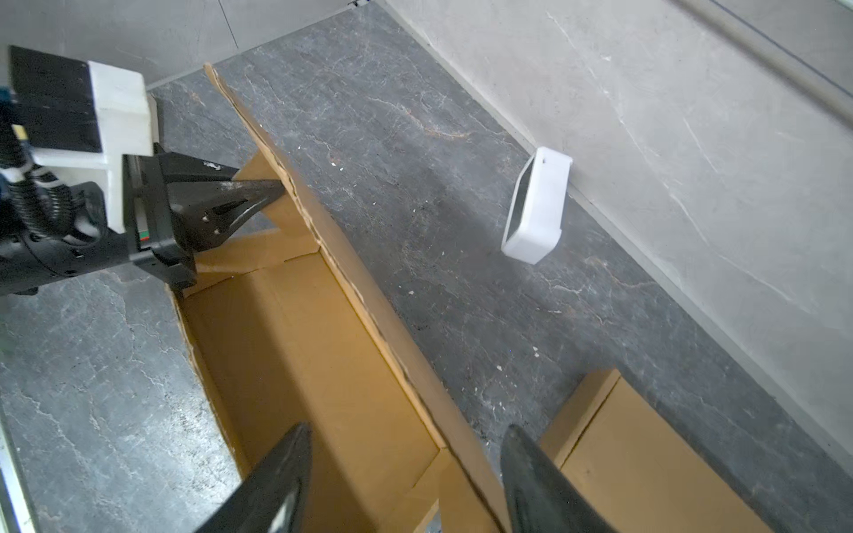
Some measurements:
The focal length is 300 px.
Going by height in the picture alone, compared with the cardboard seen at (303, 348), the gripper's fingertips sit lower.
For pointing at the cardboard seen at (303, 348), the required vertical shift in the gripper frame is down.
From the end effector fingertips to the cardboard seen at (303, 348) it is 27 cm.
